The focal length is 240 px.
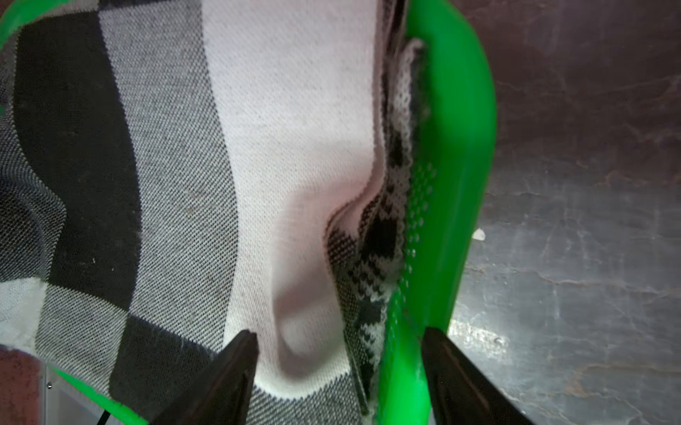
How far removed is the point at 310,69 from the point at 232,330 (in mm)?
128

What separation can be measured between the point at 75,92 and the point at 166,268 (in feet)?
0.35

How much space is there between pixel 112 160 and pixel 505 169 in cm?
25.6

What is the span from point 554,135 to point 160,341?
11.29 inches

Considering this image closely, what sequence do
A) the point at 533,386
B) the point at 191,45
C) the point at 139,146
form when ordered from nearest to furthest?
the point at 191,45 → the point at 139,146 → the point at 533,386

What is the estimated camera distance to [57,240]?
0.547 ft

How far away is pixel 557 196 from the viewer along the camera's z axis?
0.16 meters

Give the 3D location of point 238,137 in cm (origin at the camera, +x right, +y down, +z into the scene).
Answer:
(-4.4, -3.0, 10.7)

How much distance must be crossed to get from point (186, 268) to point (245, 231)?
0.05 meters

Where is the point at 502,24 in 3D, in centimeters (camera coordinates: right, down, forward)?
(11.5, -12.0, 16.5)

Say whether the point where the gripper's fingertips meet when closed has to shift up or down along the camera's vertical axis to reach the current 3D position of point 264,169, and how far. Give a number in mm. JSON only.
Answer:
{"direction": "up", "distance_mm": 68}

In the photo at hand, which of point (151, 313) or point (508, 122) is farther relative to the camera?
point (508, 122)

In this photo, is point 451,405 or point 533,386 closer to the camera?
point 451,405

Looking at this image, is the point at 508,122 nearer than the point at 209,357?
No

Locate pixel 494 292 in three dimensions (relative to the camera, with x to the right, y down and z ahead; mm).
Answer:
(119, 58, 179)

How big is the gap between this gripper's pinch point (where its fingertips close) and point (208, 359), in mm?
93

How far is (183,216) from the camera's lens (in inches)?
5.18

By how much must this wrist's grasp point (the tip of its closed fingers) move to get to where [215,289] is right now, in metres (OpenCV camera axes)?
(-0.069, -0.009, 0.038)

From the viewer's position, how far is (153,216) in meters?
0.14

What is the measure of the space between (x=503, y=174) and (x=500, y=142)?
0.02 metres

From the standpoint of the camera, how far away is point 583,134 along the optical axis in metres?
0.16

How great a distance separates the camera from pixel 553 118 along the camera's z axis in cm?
16.1

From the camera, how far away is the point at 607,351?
0.16 metres

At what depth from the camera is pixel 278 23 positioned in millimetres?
83

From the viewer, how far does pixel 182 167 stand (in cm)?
12.4

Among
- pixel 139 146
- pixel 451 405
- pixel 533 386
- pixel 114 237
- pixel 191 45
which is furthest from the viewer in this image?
pixel 533 386

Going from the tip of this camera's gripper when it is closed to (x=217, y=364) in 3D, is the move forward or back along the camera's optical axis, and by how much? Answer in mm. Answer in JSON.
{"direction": "back", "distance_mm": 21}
